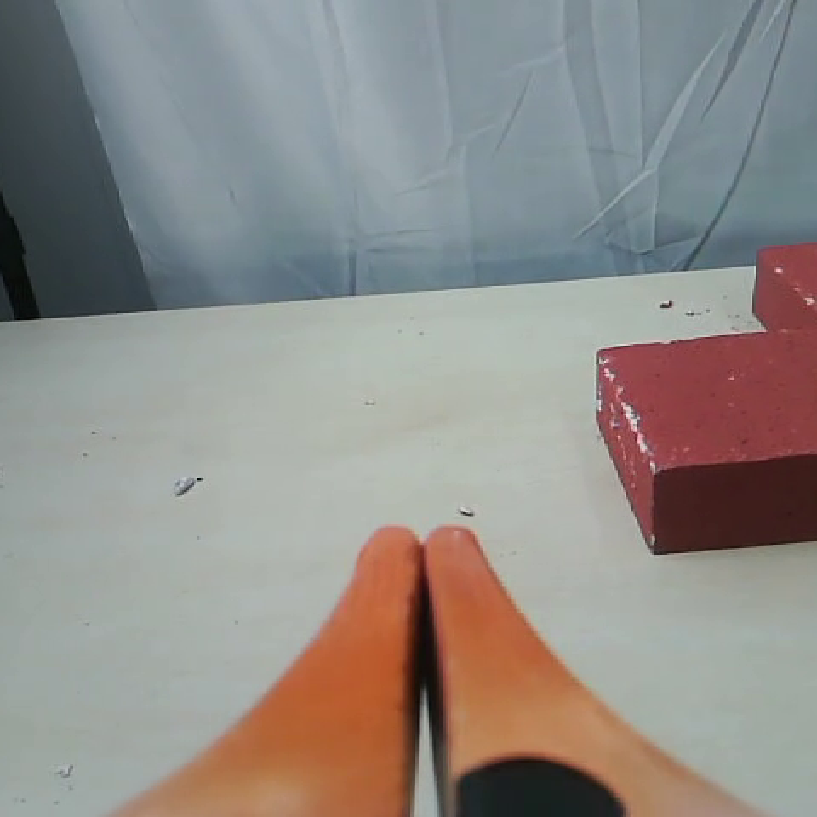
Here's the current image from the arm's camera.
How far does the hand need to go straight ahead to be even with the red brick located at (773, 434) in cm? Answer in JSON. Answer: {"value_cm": 25.2}
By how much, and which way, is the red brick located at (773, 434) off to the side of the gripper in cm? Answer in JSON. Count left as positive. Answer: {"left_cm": -16.4}
